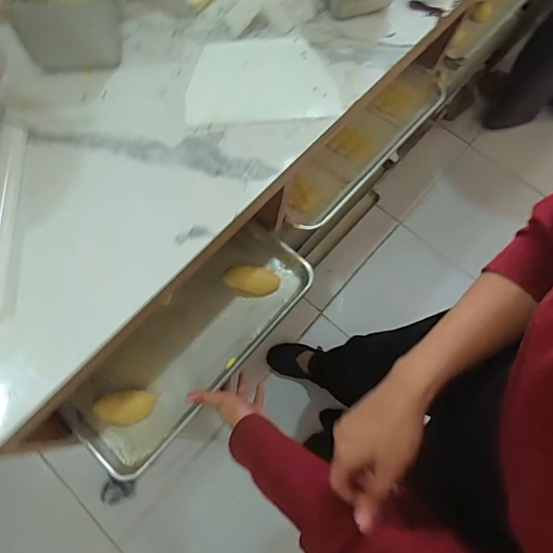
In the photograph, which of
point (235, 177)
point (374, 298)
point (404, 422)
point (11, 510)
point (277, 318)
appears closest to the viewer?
point (404, 422)

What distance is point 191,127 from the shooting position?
20.40 inches

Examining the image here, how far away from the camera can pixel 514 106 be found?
1.574 meters

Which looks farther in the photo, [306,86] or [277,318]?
[277,318]

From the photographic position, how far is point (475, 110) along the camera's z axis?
5.324ft

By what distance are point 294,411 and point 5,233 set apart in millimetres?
926

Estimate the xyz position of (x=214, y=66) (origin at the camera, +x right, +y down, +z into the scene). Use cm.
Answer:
(-8.0, -26.8, 54.0)

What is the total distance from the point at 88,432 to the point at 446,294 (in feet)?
3.611

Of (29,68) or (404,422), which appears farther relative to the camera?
(29,68)

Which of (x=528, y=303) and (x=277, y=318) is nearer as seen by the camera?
(x=528, y=303)

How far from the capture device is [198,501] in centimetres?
115.3

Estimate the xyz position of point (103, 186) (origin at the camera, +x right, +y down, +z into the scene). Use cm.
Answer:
(-20.8, -10.8, 50.4)

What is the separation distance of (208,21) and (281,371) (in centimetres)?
91.5

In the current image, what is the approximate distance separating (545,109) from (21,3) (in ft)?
5.562

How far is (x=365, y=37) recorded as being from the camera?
0.585 meters

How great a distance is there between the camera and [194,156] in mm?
501

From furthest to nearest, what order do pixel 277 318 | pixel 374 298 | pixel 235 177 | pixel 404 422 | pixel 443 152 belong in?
1. pixel 443 152
2. pixel 374 298
3. pixel 277 318
4. pixel 235 177
5. pixel 404 422

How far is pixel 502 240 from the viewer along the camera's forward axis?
1391mm

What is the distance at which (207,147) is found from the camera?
1.665 feet

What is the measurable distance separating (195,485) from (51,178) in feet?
3.090

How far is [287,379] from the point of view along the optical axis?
4.056ft

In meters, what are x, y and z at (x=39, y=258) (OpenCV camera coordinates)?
(-0.275, -0.021, 0.482)

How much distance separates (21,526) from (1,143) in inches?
39.98
